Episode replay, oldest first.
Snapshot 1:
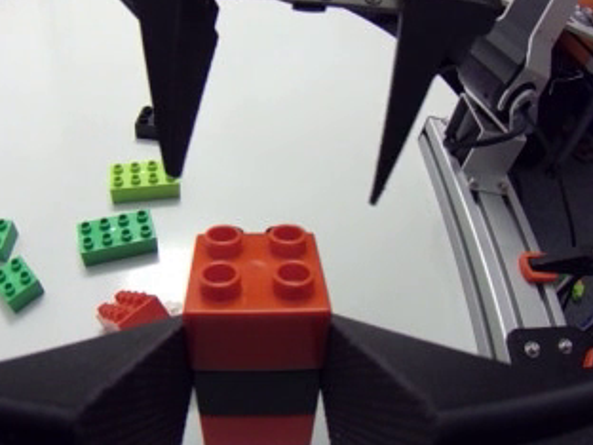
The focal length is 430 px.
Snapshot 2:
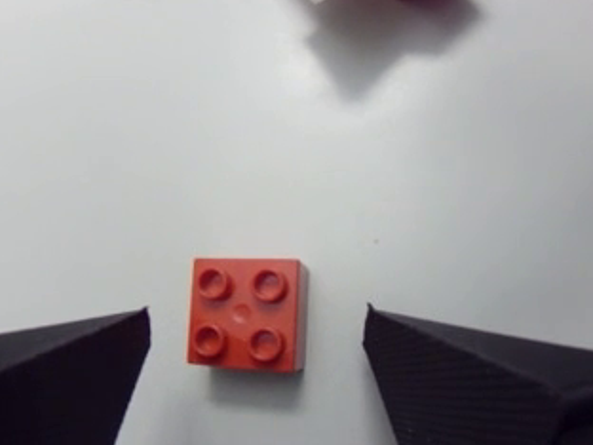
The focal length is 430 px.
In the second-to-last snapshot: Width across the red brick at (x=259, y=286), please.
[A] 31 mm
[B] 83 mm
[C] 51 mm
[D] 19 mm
A

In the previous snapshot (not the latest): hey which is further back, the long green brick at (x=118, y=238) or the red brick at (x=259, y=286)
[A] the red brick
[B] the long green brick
B

